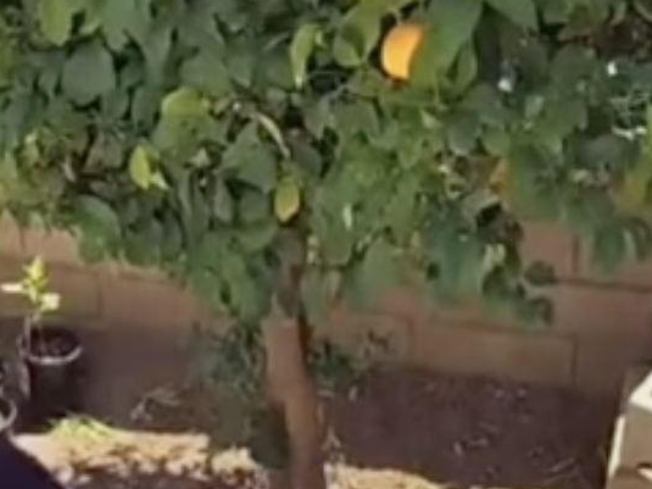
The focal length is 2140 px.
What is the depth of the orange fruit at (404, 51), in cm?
302.3
